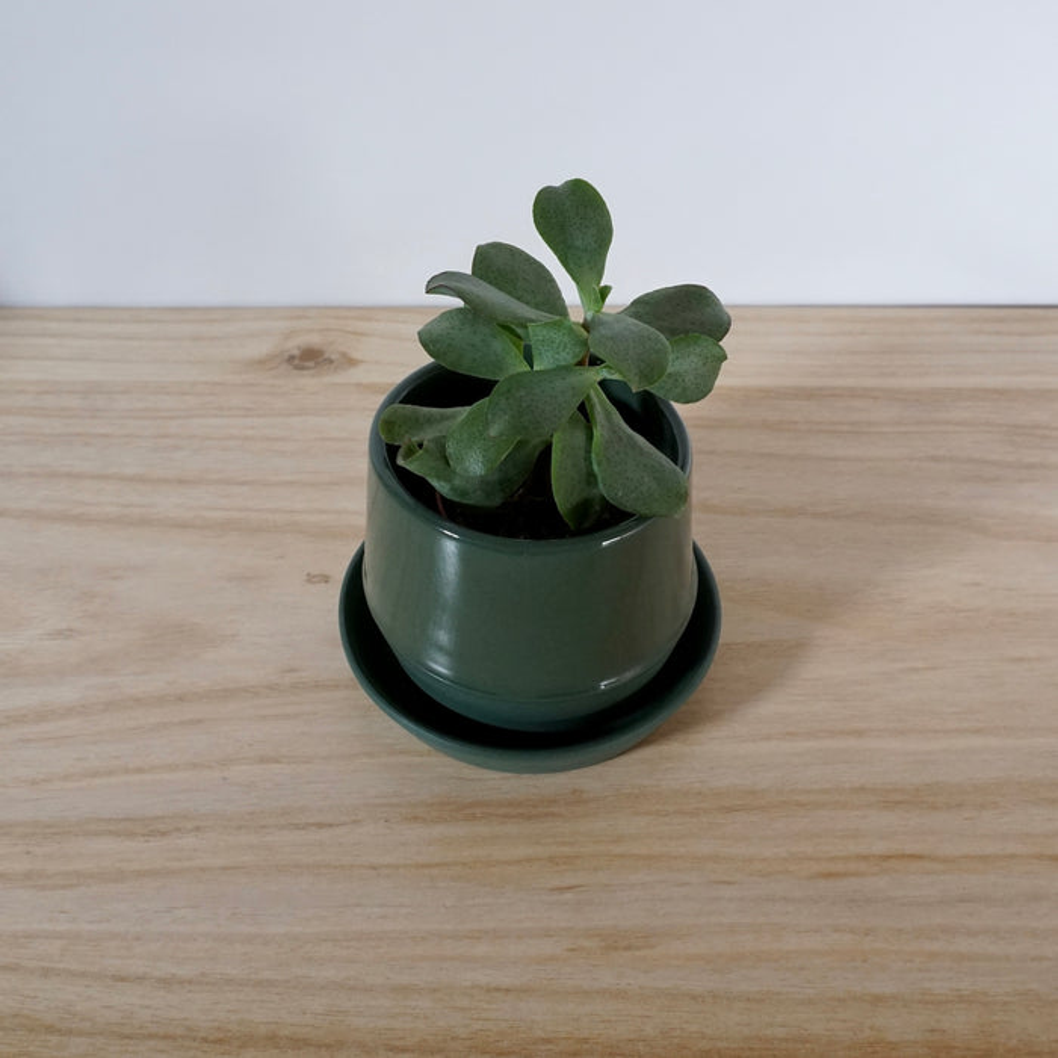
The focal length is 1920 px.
Depth estimate for the succulent plant at column 558, row 374, please.

Its depth is about 24.4 in.

Depth estimate for the potted plant at column 540, row 511, please.

Its depth is about 27.2 in.

Depth estimate for the pot rim, please.

Its depth is about 25.2 in.

